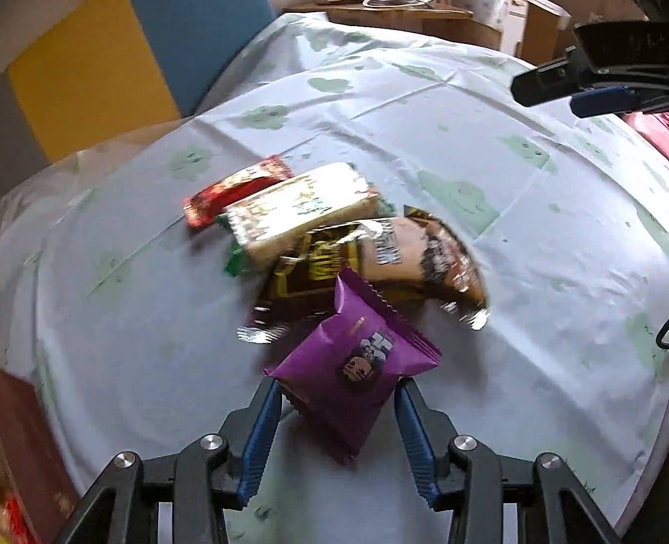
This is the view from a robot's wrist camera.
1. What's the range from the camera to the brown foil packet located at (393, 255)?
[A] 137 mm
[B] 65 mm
A
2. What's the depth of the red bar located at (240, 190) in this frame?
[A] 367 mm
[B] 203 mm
B
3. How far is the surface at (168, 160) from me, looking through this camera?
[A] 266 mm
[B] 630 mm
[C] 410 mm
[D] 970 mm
A
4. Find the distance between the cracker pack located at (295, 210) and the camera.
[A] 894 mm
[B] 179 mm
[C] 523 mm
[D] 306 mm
B
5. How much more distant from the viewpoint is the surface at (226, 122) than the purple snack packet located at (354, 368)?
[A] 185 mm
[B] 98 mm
A
